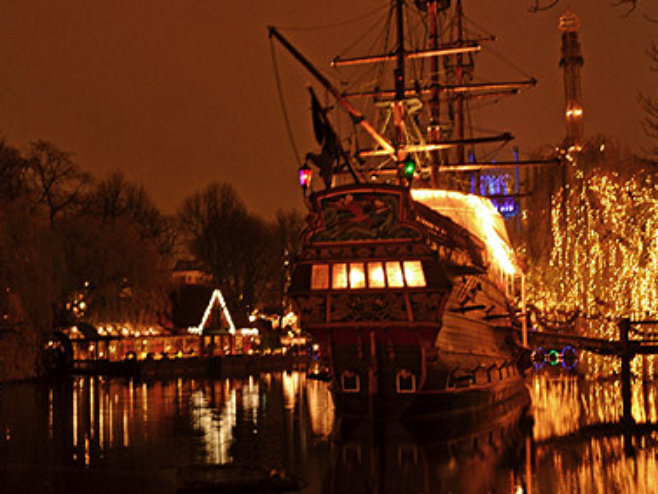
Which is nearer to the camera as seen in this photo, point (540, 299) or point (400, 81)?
point (400, 81)

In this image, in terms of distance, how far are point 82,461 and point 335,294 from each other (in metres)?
7.94

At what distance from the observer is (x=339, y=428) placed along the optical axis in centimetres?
2307

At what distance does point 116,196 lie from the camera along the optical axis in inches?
2474

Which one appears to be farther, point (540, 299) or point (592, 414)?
point (540, 299)

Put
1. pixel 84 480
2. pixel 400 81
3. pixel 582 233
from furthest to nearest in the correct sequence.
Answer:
1. pixel 582 233
2. pixel 400 81
3. pixel 84 480

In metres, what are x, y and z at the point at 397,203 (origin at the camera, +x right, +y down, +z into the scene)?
(1.53, -0.98, 22.31)

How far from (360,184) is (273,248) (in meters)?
53.6

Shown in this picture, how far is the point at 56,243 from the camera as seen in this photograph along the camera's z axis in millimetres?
38804

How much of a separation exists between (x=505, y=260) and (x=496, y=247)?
4.17 ft

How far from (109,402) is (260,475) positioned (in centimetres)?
1857

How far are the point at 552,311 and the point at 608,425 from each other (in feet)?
43.1

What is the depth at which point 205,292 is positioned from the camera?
206 ft

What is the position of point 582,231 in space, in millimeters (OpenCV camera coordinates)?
(9095, -562, 35855)

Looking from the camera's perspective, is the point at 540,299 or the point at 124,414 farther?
the point at 540,299

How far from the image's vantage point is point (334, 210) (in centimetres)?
2255

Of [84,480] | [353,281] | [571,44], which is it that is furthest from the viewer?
[571,44]

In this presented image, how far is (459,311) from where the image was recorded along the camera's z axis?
25051 millimetres

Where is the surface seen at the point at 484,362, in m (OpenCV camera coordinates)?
(4.30, 3.20, 27.50)

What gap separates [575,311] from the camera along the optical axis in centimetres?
3449

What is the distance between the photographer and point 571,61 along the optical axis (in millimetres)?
73444

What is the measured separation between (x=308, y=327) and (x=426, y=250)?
3.46m

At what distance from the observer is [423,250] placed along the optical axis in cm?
2217
